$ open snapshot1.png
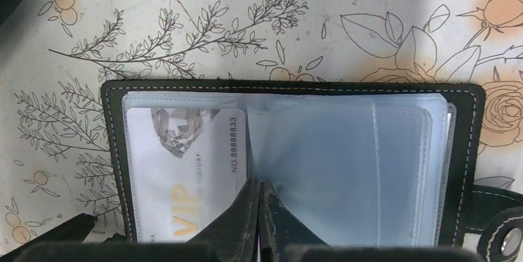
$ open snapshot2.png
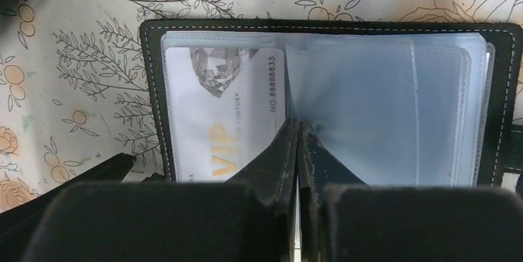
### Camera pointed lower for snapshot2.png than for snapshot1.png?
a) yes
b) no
a

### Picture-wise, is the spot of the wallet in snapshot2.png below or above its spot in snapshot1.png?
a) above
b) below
a

